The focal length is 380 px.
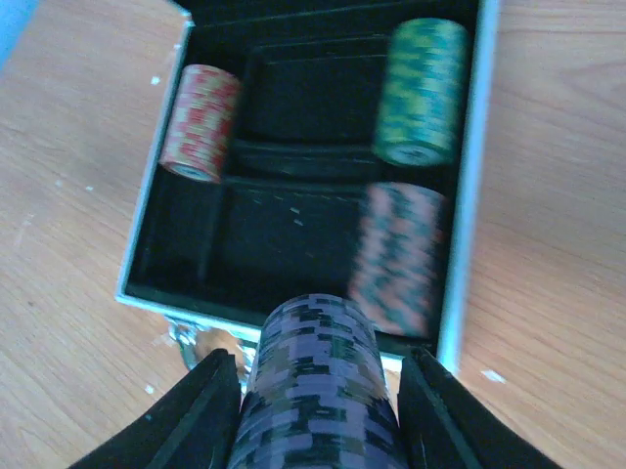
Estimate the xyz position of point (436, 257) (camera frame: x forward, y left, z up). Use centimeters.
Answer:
(18.0, -5.8, -1.1)

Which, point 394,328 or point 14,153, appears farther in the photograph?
point 14,153

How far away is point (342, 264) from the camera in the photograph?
0.223 meters

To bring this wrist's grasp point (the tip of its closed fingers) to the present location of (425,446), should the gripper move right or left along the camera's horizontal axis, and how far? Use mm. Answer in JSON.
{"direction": "right", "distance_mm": 20}

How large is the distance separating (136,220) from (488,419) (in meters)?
0.243

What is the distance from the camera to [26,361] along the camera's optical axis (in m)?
0.307

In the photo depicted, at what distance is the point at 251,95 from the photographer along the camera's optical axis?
0.868 feet

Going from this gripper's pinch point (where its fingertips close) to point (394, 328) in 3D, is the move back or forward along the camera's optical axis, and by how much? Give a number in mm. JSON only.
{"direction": "forward", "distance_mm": 76}

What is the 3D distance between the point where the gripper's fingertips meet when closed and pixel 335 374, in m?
0.015

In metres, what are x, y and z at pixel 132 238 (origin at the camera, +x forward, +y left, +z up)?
(0.249, 0.118, -0.003)

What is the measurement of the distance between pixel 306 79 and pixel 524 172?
0.146 metres

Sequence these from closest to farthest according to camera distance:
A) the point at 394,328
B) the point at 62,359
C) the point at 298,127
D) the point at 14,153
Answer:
the point at 394,328
the point at 298,127
the point at 62,359
the point at 14,153

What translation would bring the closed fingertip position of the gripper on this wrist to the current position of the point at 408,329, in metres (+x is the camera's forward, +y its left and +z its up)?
(0.076, -0.041, -0.009)

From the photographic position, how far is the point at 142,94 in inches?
12.84

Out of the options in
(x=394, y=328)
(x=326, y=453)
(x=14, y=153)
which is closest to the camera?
(x=326, y=453)

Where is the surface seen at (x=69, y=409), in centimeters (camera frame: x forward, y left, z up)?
(28.1, 18.1, -13.1)

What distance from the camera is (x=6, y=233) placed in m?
0.351

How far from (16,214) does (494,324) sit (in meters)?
0.406

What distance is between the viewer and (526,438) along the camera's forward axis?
0.595 feet

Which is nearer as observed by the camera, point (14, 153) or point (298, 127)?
point (298, 127)

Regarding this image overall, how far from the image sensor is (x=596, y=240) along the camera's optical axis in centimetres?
18.8

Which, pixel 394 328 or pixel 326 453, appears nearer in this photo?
pixel 326 453

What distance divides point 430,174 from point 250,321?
127 millimetres

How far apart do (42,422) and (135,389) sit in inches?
3.61

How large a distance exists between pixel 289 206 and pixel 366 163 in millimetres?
56

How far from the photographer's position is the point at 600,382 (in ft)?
0.578

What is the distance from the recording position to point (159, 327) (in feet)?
0.882
